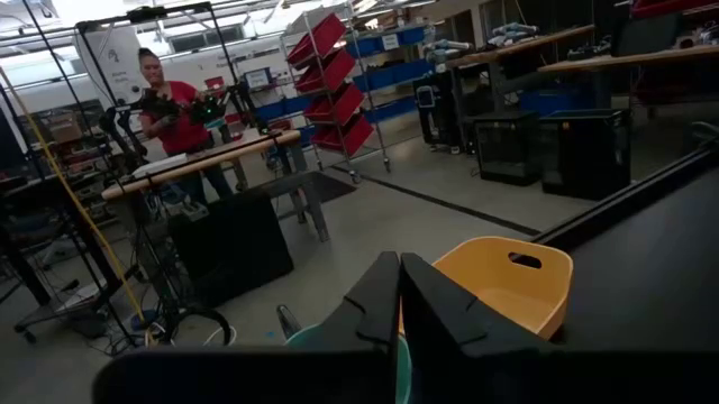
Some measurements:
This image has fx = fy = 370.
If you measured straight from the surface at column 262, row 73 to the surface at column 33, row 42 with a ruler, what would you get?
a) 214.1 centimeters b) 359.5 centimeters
a
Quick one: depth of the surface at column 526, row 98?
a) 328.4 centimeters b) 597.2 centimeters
a
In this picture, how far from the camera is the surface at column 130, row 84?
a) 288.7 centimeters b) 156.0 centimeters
a
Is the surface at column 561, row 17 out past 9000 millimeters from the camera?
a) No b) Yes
a
